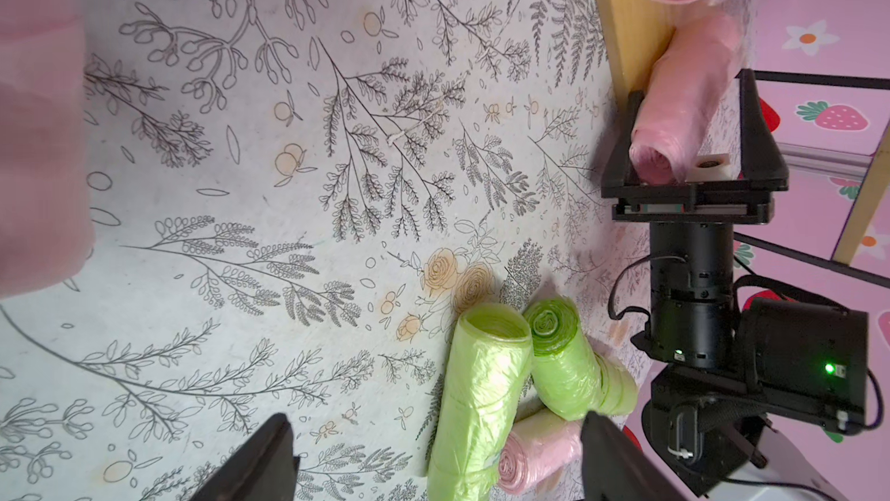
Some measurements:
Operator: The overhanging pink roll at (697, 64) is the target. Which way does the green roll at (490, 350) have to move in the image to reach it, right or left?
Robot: right
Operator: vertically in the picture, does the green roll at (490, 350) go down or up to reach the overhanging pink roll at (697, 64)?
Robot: up
